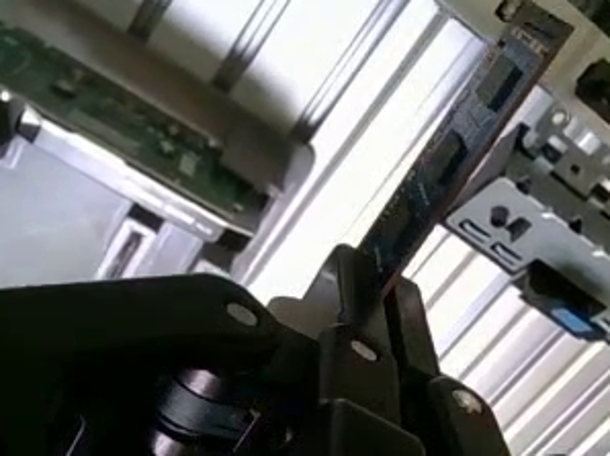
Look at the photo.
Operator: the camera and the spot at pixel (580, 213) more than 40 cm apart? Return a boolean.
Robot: False
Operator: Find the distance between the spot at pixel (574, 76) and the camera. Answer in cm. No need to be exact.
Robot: Around 18 cm
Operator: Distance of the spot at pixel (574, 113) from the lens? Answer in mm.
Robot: Around 182 mm
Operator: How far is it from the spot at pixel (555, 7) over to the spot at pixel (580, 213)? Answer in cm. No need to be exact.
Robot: Around 8 cm
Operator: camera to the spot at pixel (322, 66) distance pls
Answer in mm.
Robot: Around 348 mm
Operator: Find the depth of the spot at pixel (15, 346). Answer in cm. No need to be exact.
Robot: Around 8 cm
